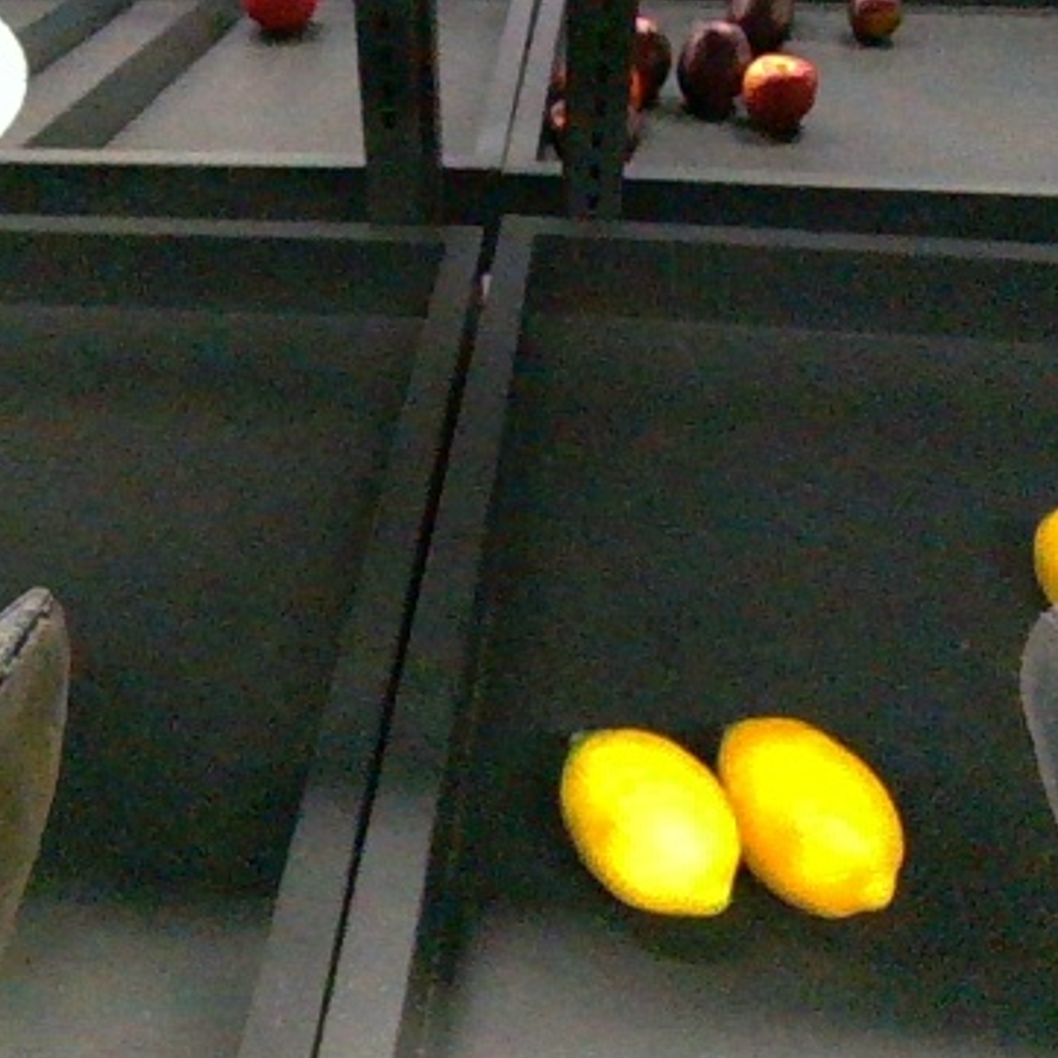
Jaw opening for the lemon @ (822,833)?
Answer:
0.064 m
